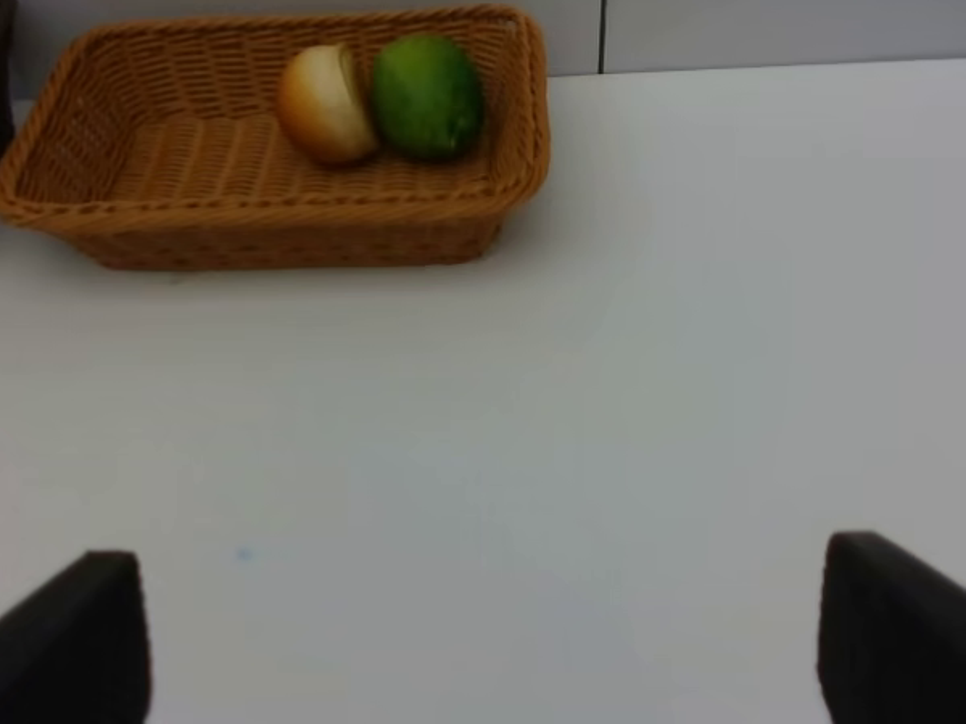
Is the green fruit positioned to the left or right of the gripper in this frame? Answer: Looks like left.
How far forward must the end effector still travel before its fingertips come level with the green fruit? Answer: About 43.6 cm, forward only.
